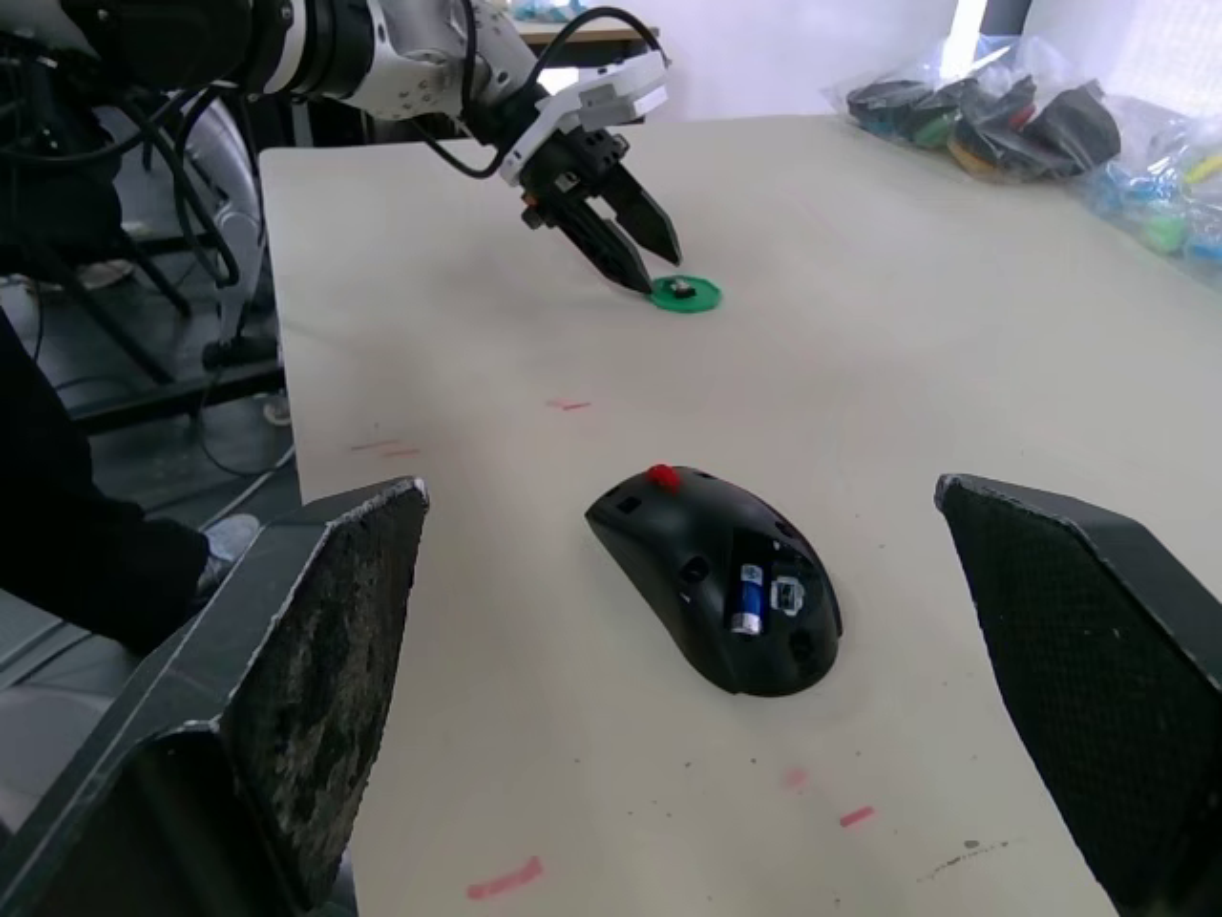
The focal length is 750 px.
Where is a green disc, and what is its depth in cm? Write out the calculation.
Position in the image: (673, 297)
Edge pixels: (652, 294), (720, 294)
Size in the image = 720 - 652 = 68 px
Actual size: about 4.4 cm
Depth = focal length * actual size / size in the image = 750 * 4.4 / 68 = 48.5 cm
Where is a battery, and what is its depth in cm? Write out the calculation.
Position in the image: (749, 619)
Edge pixels: (747, 564), (747, 635)
Size in the image = 635 - 564 = 71 px
Actual size: about 2.4 cm
Depth = focal length * actual size / size in the image = 750 * 2.4 / 71 = 25.4 cm
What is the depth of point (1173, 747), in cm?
6.1
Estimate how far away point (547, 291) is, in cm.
47.2
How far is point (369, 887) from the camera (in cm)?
19.1
